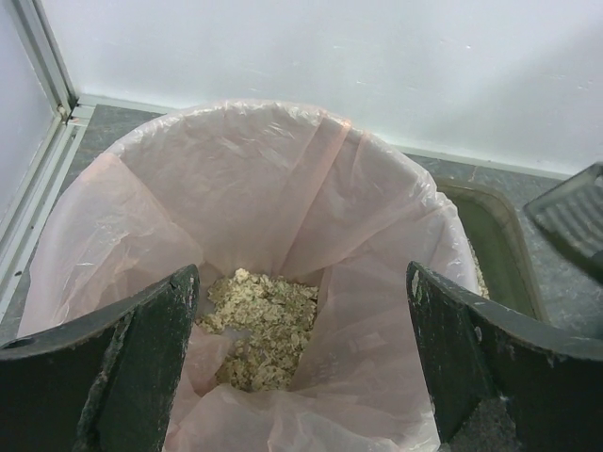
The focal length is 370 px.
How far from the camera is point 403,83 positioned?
0.60m

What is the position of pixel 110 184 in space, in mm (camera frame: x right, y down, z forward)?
(-109, -24, 204)

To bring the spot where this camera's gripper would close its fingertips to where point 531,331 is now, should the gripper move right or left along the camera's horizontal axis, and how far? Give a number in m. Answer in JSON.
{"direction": "right", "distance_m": 0.051}

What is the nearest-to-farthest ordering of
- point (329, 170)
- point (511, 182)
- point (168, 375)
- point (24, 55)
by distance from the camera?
point (168, 375) < point (329, 170) < point (24, 55) < point (511, 182)

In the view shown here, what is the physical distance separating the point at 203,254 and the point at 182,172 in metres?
0.12

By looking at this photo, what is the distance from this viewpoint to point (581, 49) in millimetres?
552

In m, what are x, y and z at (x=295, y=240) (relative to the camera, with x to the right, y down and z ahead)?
(-0.013, 0.015, 0.395)

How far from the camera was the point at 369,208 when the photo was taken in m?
0.30

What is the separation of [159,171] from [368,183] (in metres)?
0.16

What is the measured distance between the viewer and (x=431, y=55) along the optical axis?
0.56m

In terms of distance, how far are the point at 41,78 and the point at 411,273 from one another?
642 millimetres

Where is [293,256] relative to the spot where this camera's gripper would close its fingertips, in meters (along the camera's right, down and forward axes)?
(-0.013, 0.014, 0.271)

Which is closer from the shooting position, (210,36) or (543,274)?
(210,36)

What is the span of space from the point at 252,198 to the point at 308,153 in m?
0.08

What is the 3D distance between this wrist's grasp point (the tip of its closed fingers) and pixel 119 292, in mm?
111

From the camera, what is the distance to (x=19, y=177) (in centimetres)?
52.5

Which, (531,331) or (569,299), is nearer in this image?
(531,331)

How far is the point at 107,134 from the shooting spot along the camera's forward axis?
0.56 meters

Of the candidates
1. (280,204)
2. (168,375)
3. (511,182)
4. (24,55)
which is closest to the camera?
(168,375)

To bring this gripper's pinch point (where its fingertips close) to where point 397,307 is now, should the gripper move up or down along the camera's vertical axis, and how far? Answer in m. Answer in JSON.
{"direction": "down", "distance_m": 0.041}

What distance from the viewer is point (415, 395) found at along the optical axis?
0.20m

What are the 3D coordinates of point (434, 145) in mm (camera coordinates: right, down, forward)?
(245, -156, 708)

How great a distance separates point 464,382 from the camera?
3.74 inches

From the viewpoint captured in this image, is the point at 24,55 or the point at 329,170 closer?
the point at 329,170

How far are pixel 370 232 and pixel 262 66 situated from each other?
38.5cm

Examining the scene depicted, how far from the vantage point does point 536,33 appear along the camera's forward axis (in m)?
0.53

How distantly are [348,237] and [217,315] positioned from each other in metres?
0.20
